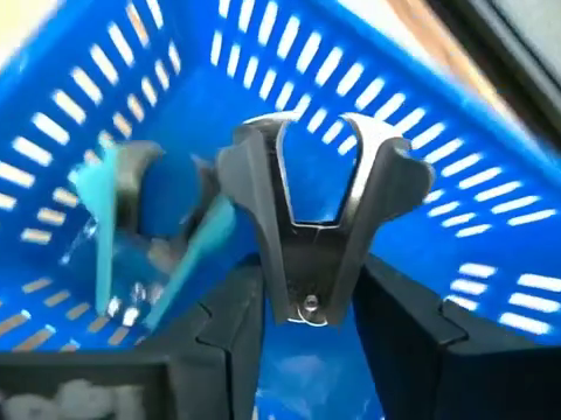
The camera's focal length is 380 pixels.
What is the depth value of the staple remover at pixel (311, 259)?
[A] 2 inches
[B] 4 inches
B

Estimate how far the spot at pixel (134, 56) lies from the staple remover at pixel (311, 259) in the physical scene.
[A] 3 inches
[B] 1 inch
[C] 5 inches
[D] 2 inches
A

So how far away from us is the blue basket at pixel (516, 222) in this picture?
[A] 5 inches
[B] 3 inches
A

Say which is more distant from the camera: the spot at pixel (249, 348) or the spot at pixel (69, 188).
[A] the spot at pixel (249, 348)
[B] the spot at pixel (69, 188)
B

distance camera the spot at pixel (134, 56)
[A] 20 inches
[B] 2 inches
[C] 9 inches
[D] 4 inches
D

